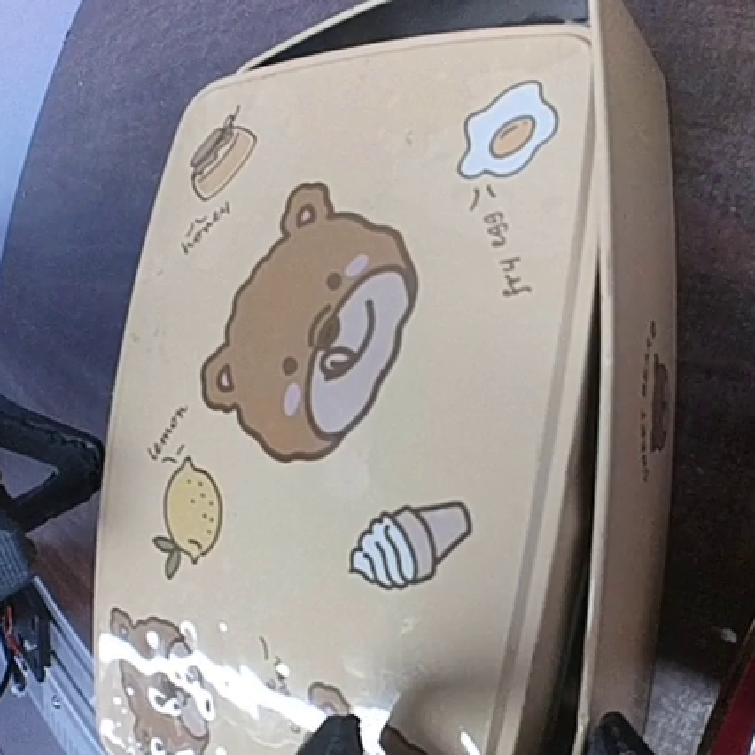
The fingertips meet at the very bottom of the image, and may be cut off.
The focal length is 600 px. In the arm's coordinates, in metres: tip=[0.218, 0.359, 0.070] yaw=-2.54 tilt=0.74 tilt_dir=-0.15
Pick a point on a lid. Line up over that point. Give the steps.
Lid: pixel (350, 390)
Spot straight below the gripper: (472, 742)
Error right in the image ~ -0.024 m
Error up in the image ~ 0.061 m
Image right, in the arm's axes = (cos(yaw), sin(yaw)) = (cos(-2.54), sin(-2.54)) = (-0.824, -0.566)
Image up, in the arm's axes = (-sin(yaw), cos(yaw)) = (0.566, -0.824)
Move = error right * image right + error up * image up = -0.024 * (-0.824, -0.566) + 0.061 * (0.566, -0.824) = (0.054, -0.037) m
Goal = tip + move = (0.218, 0.359) + (0.054, -0.037) = (0.272, 0.322) m
Distance to move = sqrt(0.054**2 + (-0.037)**2) = 0.065 m
Lined up to begin with (within 0.02 m)? 0.065 >= 0.02, so no
